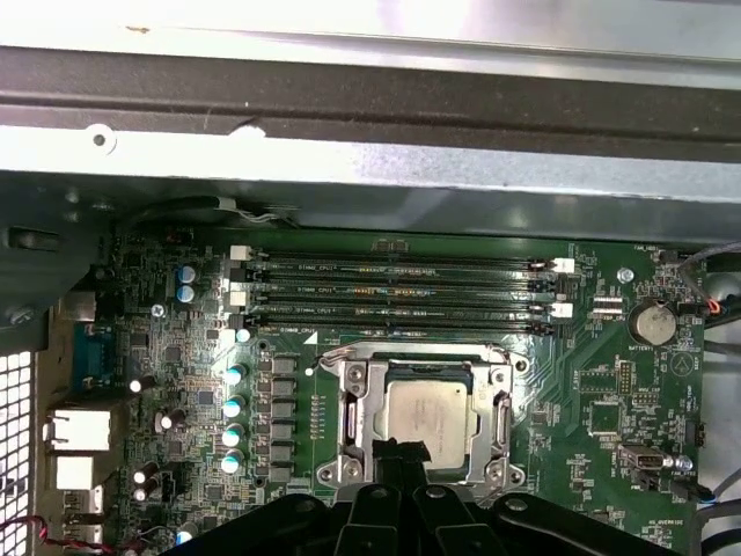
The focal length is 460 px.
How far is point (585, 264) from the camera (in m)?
0.228
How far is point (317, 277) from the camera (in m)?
0.219
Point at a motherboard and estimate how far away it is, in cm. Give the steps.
Location: (269, 352)
Edges: (76, 389), (699, 395)
Size in the image = √((699 − 76)² + (395 − 389)²) = 623 px
Real size ≈ 30.4 cm
Depth = focal length × real size ÷ size in the image = 460 × 30.4 ÷ 623 = 22.4 cm
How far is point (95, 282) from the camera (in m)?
0.204
